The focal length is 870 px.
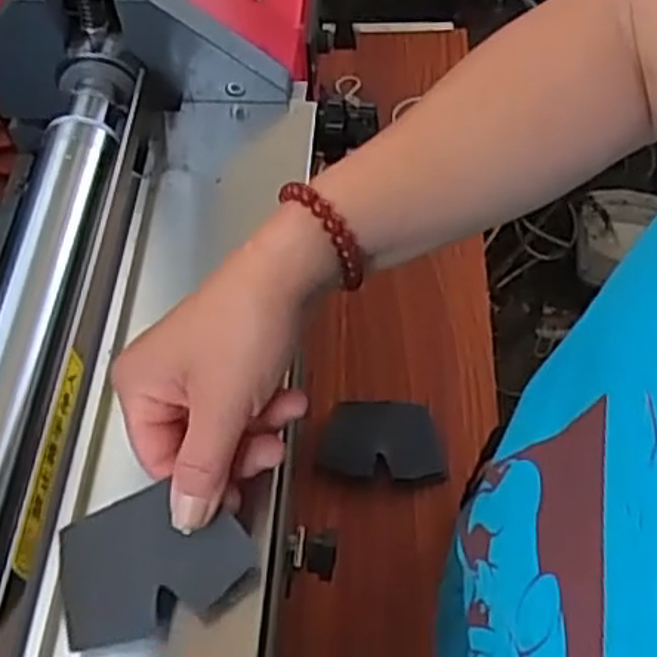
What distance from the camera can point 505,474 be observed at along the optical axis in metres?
0.337

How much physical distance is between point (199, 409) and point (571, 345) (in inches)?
5.83

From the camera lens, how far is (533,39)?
381mm

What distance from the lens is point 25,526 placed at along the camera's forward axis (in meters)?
0.383

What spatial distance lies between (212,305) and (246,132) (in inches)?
8.52

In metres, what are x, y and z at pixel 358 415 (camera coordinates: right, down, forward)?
(0.020, 0.058, 0.629)

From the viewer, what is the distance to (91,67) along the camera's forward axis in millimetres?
497

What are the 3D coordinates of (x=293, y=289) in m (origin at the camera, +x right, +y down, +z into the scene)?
(-0.015, -0.017, 0.354)

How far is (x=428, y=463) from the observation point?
610mm

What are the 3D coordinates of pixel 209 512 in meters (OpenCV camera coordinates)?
(-0.050, 0.074, 0.374)

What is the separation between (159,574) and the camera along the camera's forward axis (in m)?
0.375

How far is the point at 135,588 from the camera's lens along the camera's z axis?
1.230ft

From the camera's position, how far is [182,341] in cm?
35.8

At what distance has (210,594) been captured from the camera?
384 millimetres
